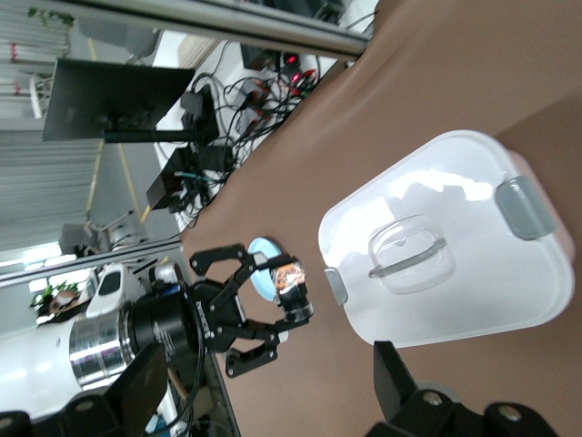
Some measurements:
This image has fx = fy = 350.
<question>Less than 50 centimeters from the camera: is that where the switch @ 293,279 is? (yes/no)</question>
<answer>yes</answer>
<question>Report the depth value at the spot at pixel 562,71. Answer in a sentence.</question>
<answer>From the viewpoint of this photo, the spot at pixel 562,71 is 44.0 centimeters away.</answer>
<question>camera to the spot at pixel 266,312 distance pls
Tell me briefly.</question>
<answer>The depth at the spot at pixel 266,312 is 107.6 centimeters.</answer>
